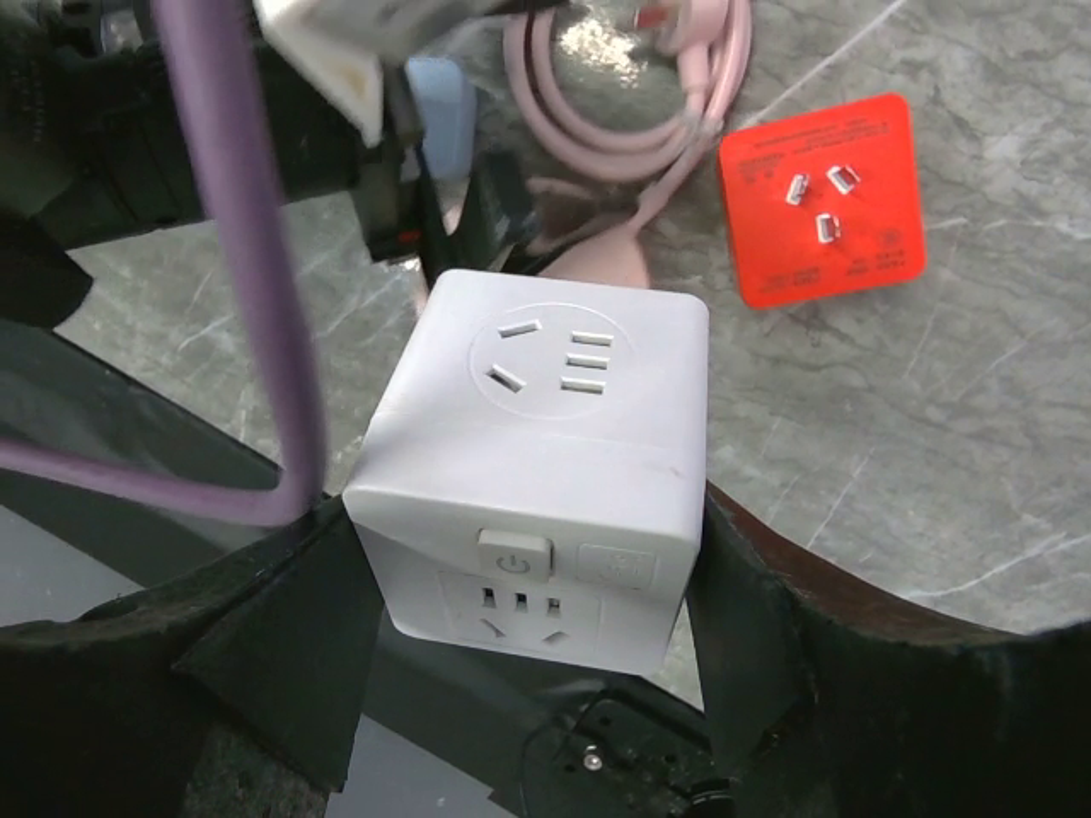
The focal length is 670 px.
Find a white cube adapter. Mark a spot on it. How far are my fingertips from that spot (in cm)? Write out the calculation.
Where the fingertips would meet: at (534, 489), depth ≈ 14.9 cm
White cube adapter: at (524, 495), depth ≈ 10.6 cm
Forward = object depth − fingertip depth = 10.6 − 14.9 = -4.3 cm
Right of the fingertips ≈ 0.0 cm
Down from the fingertips ≈ -0.4 cm
Straight-line distance = √(forward² + right² + down²) = √((-4.3)² + 0.0² + (-0.4)²) = 4.3 cm
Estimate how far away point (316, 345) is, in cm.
33.5
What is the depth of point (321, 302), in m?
0.328
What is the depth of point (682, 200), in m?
0.285
